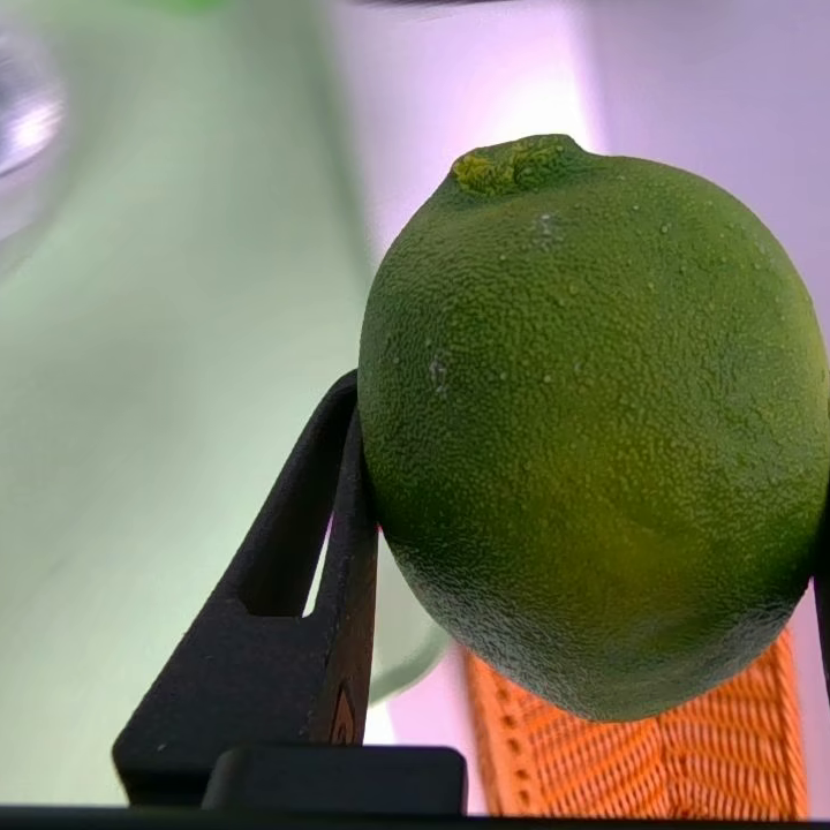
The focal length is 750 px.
[request] To grasp the fruit, what opening width is needed? [inches]
[reply] 2.4
